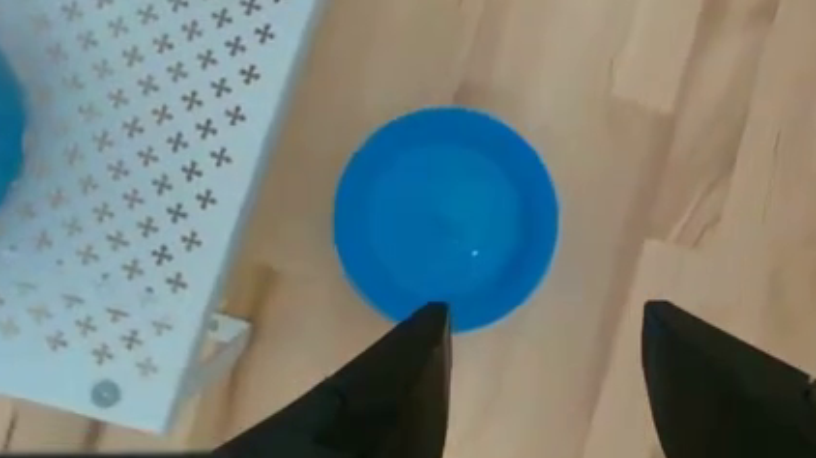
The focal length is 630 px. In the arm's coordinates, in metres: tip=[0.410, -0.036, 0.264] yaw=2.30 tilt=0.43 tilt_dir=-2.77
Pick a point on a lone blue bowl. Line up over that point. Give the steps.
Lone blue bowl: pixel (447, 246)
Going straight down, the gripper lands at: (441, 281)
Gap right in the image ≈ 0.004 m
Gap up in the image ≈ 0.021 m
Image right, in the arm's axes = (cos(yaw), sin(yaw)) = (cos(2.30), sin(2.30)) = (-0.666, 0.746)
Image up, in the arm's axes = (-sin(yaw), cos(yaw)) = (-0.746, -0.666)
Move = gap right × image right + gap up × image up = 0.004 × (-0.666, 0.746) + 0.021 × (-0.746, -0.666) = (-0.018, -0.011) m
New position = tip + move = (0.410, -0.036) + (-0.018, -0.011) = (0.392, -0.047) m
Length of the move = √((-0.018)² + (-0.011)²) = 0.021 m
Lined up to begin with (within 0.02 m)? 0.021 ≥ 0.02, so no
